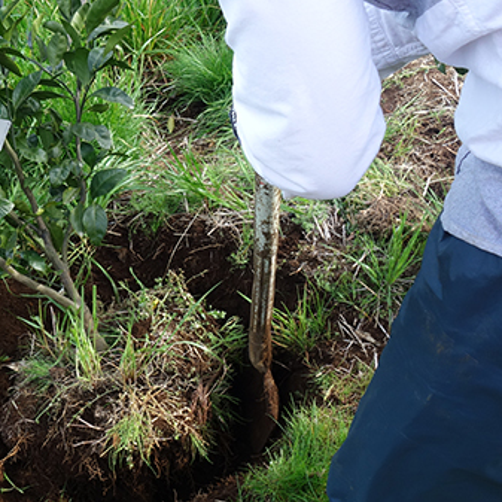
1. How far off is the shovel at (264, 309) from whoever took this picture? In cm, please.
198.0 cm
